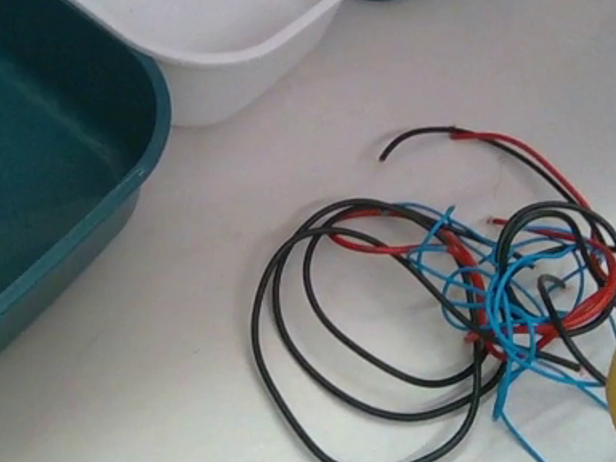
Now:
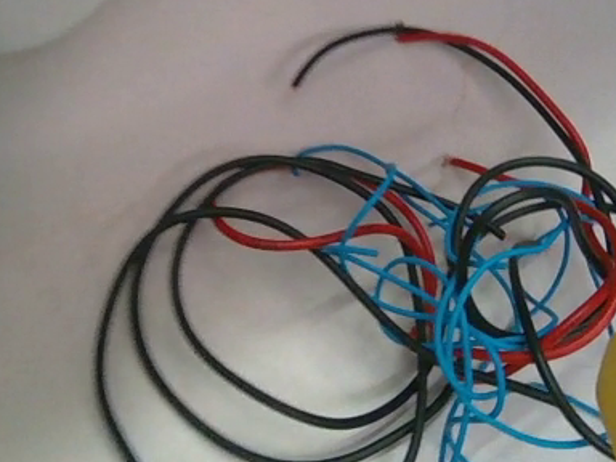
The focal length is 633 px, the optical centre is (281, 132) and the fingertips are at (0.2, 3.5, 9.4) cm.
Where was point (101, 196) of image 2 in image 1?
[252, 222]
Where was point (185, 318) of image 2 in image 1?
[313, 295]
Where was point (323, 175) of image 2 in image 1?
[403, 217]
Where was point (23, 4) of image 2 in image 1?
[220, 90]
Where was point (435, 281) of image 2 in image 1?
[482, 280]
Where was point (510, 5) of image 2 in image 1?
[534, 119]
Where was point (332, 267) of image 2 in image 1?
[413, 271]
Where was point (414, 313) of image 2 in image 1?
[469, 304]
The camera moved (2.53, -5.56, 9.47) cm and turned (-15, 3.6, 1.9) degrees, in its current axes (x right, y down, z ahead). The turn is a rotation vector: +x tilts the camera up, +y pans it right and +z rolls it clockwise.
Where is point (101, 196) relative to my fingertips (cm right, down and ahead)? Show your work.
Same point in image 1: (252, 222)
Lens distortion: small
Corrected for the turn = (252, 222) rotated by (15, -3.6, -1.9) degrees = (212, 57)
Parallax in y = 57 - 196 = -139 px
Pixels from centre = 57 - 132 = -75 px
Depth = (focal length · move down - pixels from centre · move ahead) / parallax = (633 · (-5.56) - (-75) · 9.47) / (-139) = (-3519.48 - (-710.25)) / (-139) = -2809.23 / (-139) = 20.2 cm
Right of the camera = (x - centre x) · depth / focal length = (101 - 281) · 20.2 / 633 = -5.7 cm
Down from the camera = (y - centre y) · depth / focal length = (196 - 132) · 20.2 / 633 = 2.0 cm
From the fingertips = (right, down, depth) - fingertips = (-5.7, 2.0, 20.2) - (0.2, 3.5, 9.4) = (-5.9, -1.5, 10.8) cm
Would the fingertips close on that exact spot? no
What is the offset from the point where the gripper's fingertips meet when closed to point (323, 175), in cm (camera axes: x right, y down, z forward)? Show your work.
Same point in image 1: (403, 217)
Lens distortion: small
Corrected for the turn = (403, 217) rotated by (15, -3.6, -1.9) degrees = (362, 47)
Parallax in y = 47 - 175 = -128 px
Pixels from centre = 47 - 132 = -85 px
Depth = (focal length · move down - pixels from centre · move ahead) / parallax = (633 · (-5.56) - (-85) · 9.47) / (-128) = (-3519.48 - (-804.95)) / (-128) = -2714.53 / (-128) = 21.2 cm
Right of the camera = (x - centre x) · depth / focal length = (323 - 281) · 21.2 / 633 = 1.4 cm
Down from the camera = (y - centre y) · depth / focal length = (175 - 132) · 21.2 / 633 = 1.4 cm
From the fingertips = (right, down, depth) - fingertips = (1.4, 1.4, 21.2) - (0.2, 3.5, 9.4) = (1.2, -2.1, 11.8) cm
Would the fingertips close on that exact spot? no
